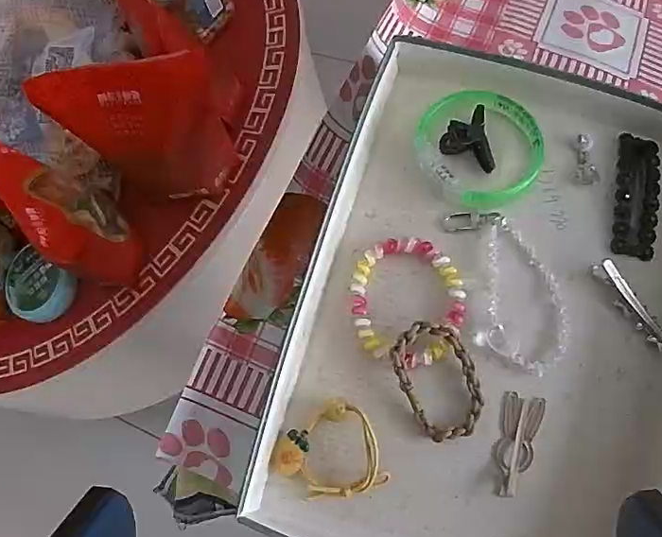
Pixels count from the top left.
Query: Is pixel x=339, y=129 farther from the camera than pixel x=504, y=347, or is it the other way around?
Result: Pixel x=339, y=129
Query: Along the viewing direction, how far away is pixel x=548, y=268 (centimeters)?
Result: 31.5 centimeters
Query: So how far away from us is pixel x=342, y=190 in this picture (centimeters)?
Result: 32.2 centimeters
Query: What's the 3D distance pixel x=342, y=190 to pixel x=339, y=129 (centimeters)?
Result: 5.2 centimeters
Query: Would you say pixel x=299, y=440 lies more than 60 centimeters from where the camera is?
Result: No
